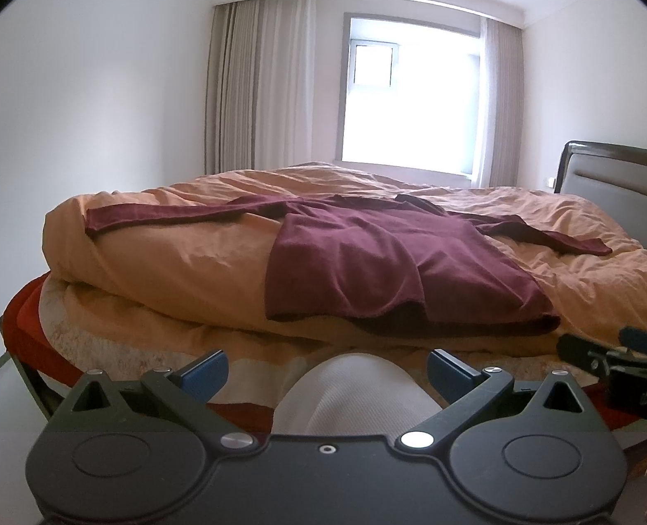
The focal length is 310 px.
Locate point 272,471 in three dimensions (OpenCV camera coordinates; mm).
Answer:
(-10, 40, 49)

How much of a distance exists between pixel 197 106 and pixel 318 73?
1.258m

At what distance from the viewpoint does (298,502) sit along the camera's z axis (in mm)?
42

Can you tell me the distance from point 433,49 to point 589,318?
12.222 feet

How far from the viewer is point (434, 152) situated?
3.253 metres

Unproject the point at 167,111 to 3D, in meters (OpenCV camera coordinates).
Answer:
(-1.329, -1.296, 2.156)

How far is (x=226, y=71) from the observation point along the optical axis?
2659 mm

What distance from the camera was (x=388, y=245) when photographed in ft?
1.364

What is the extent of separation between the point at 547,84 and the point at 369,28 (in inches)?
76.22

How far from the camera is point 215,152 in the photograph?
9.791 feet

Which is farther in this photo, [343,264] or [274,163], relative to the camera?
[274,163]

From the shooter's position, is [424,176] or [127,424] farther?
[424,176]

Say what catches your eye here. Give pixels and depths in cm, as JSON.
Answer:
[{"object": "orange duvet", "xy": [179, 257], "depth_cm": 36.9}]

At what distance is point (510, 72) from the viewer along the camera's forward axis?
227.5cm

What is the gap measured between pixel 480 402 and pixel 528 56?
11.662ft

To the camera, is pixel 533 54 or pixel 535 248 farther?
pixel 533 54

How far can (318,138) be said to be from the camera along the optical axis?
2967mm

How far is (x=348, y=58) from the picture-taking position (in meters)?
2.632
